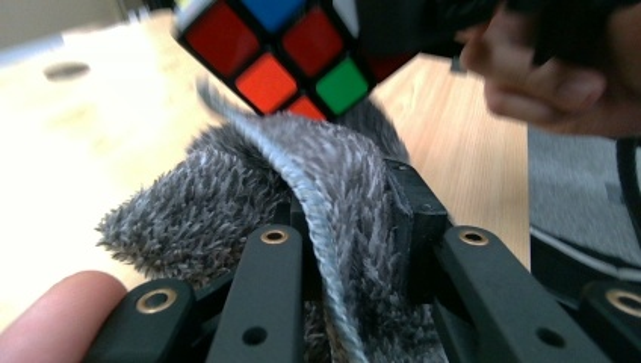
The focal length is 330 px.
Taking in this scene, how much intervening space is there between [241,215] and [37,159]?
10.58 inches

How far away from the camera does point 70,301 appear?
0.054m

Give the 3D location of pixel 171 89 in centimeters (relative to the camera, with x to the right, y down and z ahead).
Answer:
(-16.7, -10.3, 36.8)

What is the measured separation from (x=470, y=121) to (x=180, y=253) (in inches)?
12.36

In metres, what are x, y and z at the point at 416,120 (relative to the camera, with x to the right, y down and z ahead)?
(0.097, -0.062, 0.332)

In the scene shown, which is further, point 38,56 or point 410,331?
point 38,56

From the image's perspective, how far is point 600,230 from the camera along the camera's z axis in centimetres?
123.0

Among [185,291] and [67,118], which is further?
[67,118]

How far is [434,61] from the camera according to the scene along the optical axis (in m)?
0.448

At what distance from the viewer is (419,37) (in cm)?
9.6

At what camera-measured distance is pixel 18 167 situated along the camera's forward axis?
265mm

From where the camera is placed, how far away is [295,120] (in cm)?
9.8

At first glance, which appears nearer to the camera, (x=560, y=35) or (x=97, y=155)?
(x=560, y=35)

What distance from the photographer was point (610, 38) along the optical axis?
0.444 feet

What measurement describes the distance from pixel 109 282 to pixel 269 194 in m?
0.057

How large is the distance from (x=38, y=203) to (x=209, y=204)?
210 mm

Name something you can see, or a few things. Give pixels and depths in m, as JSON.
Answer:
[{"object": "fluffy cloth", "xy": [325, 204], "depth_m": 0.079}]

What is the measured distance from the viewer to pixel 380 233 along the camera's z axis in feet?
0.273
